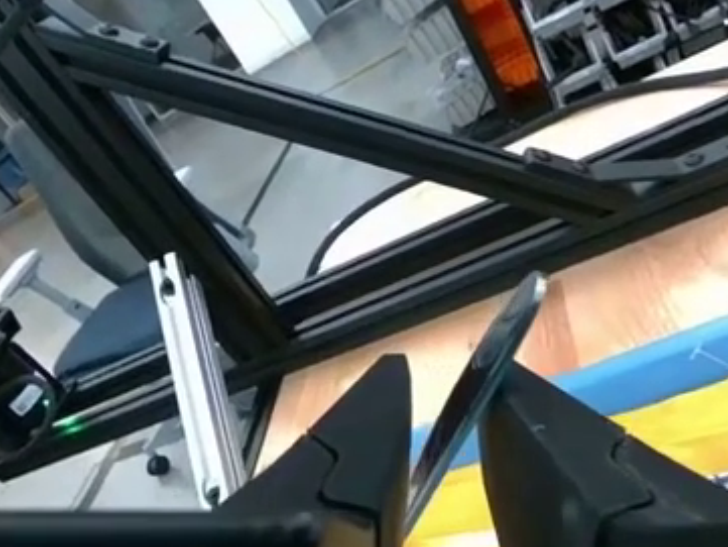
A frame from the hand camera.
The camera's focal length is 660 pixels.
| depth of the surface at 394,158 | 0.32 m |
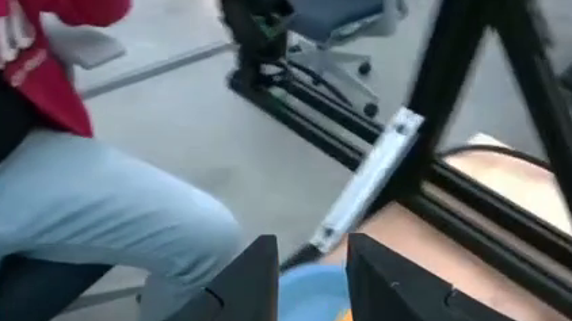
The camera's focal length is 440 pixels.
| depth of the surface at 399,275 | 0.08 m |
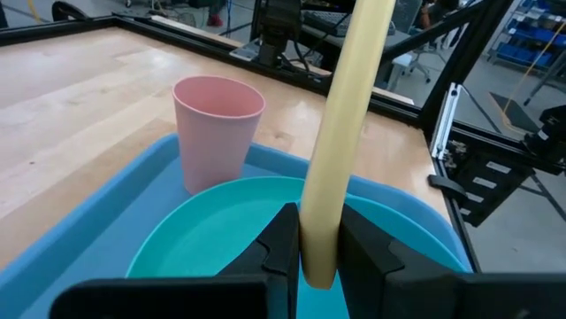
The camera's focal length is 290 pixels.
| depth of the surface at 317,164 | 0.09 m |
